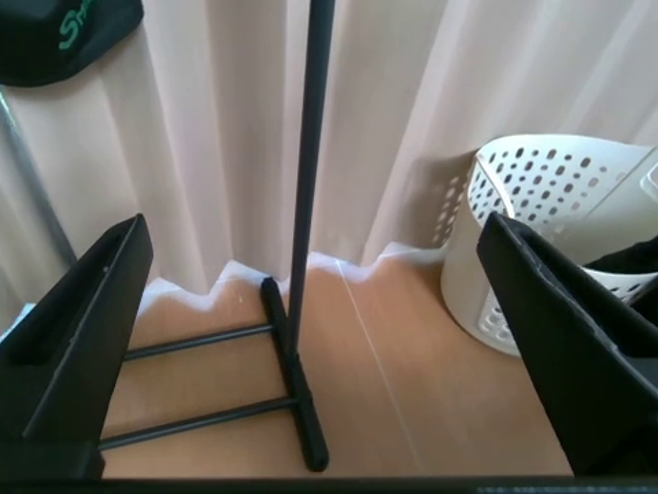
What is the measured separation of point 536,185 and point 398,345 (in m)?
0.483

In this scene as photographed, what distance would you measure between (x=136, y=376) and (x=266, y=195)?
443 mm

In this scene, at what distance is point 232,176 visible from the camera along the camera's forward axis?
83.8 centimetres

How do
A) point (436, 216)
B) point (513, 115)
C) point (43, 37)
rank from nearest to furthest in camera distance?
point (43, 37) < point (513, 115) < point (436, 216)

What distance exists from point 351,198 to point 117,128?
0.469 meters

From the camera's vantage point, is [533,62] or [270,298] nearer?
[533,62]

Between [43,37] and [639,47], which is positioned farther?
[639,47]

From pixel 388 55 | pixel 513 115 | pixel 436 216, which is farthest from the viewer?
pixel 436 216

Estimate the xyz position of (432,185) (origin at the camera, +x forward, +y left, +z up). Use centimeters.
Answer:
(99.5, -21.9, 13.2)

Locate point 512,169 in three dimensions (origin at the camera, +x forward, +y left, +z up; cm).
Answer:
(103.5, -40.0, 17.2)

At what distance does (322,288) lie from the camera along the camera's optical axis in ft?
3.496

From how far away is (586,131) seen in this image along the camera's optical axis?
1005mm

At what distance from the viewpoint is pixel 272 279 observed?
1025mm

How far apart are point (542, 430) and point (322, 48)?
32.39 inches

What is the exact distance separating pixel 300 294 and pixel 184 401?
1.107 ft

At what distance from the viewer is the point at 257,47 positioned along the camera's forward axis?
63.0 cm

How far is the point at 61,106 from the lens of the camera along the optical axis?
1.903 ft

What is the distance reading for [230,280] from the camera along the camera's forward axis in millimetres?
1047

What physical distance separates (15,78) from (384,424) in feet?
2.601

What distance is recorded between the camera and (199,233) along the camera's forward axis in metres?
0.837

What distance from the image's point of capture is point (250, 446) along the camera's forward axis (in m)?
0.803

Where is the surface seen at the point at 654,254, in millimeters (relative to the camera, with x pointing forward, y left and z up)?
(793, -534, -13)
